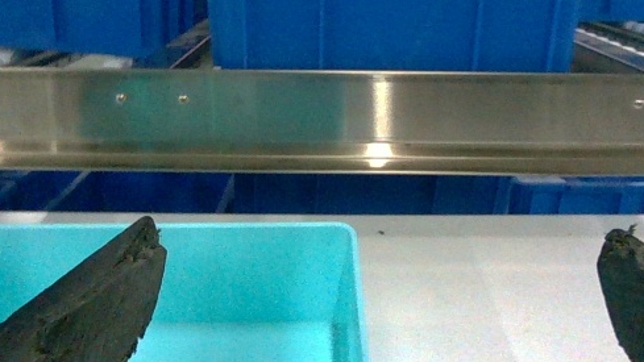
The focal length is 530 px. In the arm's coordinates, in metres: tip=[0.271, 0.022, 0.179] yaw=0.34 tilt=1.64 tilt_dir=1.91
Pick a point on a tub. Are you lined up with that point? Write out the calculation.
Tub: pixel (258, 319)
Spot straight below the gripper: below the picture
Error right in the picture ≈ -0.076 m
Error up in the picture ≈ 0.229 m
Picture right, in the arm's axes = (cos(yaw), sin(yaw)) = (cos(0.34), sin(0.34)) = (0.943, 0.333)
Picture up, in the arm's axes = (-sin(yaw), cos(yaw)) = (-0.333, 0.943)
Move = error right · picture right + error up · picture up = -0.076 · (0.943, 0.333) + 0.229 · (-0.333, 0.943) = (-0.148, 0.191) m
Target = tip + move = (0.271, 0.022) + (-0.148, 0.191) = (0.123, 0.213) m
Distance to move = √((-0.148)² + 0.191²) = 0.242 m
Lined up (within 0.02 m)? 0.242 ≥ 0.02, so no
